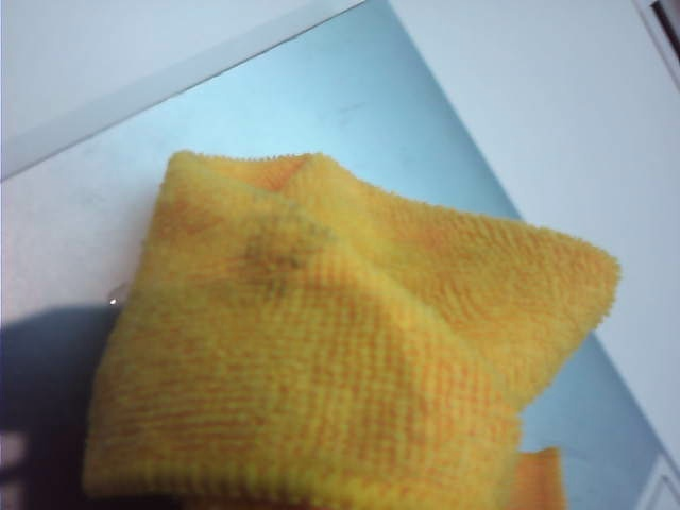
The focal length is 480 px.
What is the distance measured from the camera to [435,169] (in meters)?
0.180

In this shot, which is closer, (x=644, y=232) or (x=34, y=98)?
(x=34, y=98)

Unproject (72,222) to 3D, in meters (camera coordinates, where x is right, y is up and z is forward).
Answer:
(-0.066, 0.007, 0.118)

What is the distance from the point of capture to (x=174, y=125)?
13.4 centimetres

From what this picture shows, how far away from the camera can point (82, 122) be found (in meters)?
0.123

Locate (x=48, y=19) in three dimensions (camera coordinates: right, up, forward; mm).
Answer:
(-87, 68, 140)

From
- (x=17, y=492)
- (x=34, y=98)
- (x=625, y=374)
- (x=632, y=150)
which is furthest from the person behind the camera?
(x=632, y=150)

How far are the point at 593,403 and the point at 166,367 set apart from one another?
0.610 ft

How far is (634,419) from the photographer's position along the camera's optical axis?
8.48 inches

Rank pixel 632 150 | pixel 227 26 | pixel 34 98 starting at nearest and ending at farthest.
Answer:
1. pixel 34 98
2. pixel 227 26
3. pixel 632 150

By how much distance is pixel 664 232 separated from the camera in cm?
28.9

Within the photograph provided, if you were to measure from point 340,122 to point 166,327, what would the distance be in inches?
3.97

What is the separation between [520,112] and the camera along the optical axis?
0.239 m

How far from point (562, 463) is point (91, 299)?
0.175 meters

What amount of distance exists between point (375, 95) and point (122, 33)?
8.3 cm

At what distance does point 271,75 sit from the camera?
152mm

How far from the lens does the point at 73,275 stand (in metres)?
0.116

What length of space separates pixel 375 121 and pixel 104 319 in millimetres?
106

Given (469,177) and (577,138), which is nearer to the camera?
(469,177)

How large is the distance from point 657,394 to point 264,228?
0.865 ft

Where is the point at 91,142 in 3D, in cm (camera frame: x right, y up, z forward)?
(-6.4, 2.8, 12.3)

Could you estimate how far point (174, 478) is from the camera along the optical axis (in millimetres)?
73
